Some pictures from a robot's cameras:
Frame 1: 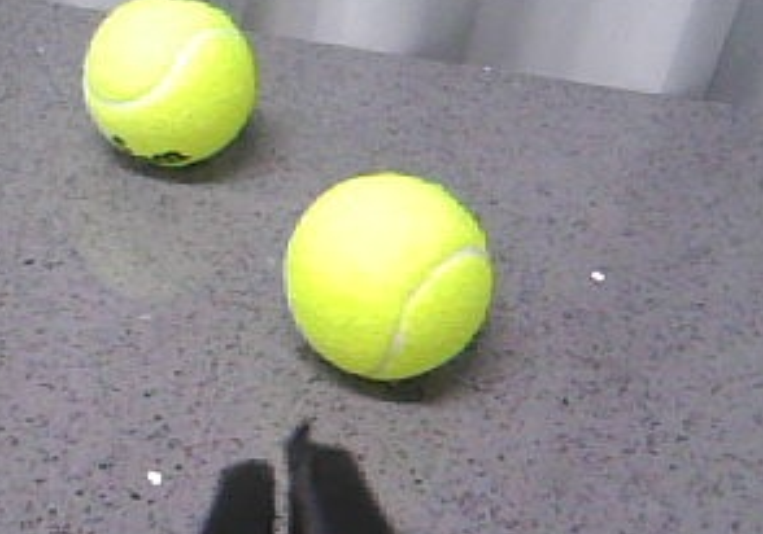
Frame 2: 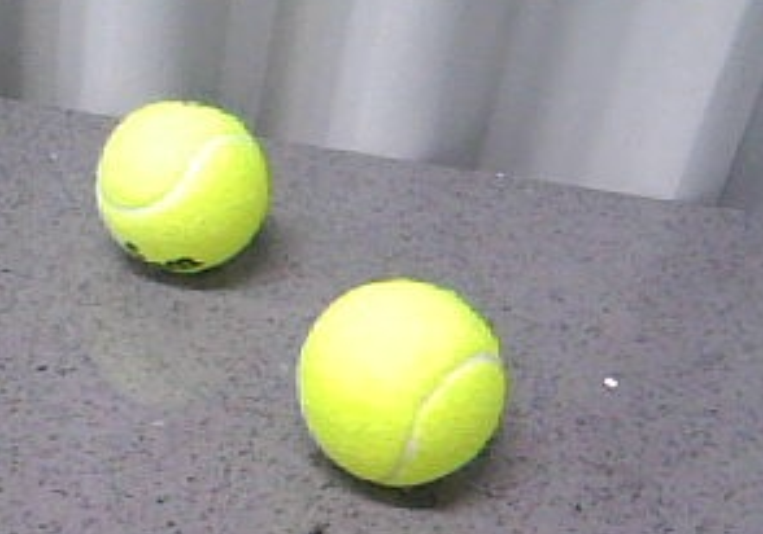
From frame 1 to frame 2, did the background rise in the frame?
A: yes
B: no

B

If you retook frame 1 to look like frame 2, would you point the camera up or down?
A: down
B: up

B

